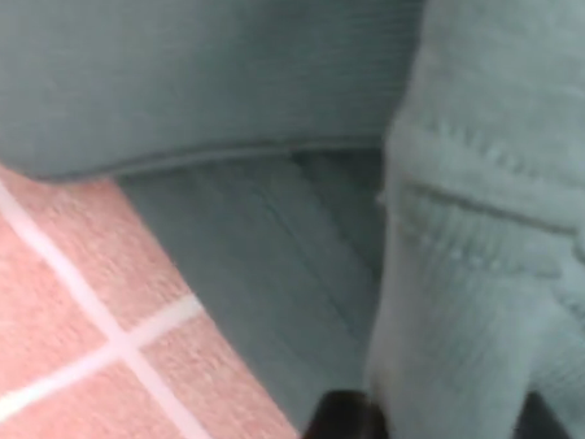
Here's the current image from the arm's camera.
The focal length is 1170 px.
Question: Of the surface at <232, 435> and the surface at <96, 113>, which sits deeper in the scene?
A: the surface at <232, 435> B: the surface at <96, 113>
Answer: A

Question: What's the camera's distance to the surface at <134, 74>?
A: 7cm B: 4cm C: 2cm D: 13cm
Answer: D

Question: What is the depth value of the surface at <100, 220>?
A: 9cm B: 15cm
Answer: B

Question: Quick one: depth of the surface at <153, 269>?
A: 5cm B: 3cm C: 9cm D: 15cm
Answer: D

